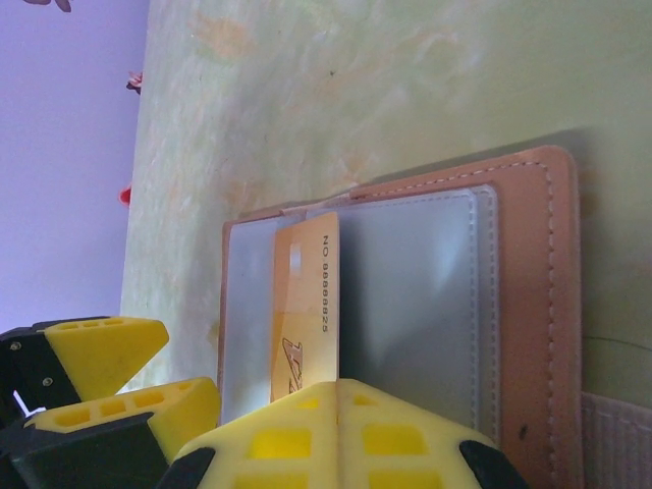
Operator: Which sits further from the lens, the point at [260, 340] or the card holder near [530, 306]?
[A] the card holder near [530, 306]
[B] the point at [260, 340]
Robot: [B] the point at [260, 340]
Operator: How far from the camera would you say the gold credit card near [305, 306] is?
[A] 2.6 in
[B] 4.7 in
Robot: [B] 4.7 in
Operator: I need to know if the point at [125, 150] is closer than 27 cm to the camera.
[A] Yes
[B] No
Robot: [B] No
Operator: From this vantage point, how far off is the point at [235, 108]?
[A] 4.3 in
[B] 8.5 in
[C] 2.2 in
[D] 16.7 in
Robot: [B] 8.5 in
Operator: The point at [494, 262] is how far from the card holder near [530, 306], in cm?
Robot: 1.1 cm.
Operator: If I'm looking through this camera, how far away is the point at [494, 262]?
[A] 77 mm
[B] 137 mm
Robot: [A] 77 mm
